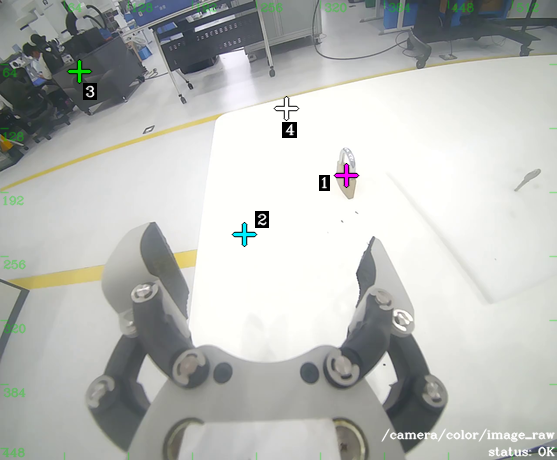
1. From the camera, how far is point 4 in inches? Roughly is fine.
~17 inches
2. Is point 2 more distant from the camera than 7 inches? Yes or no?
yes
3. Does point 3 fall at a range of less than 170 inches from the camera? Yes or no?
yes
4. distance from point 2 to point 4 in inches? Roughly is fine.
~12 inches
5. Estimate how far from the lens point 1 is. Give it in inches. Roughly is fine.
~10 inches
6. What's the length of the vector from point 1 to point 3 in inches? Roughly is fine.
~156 inches
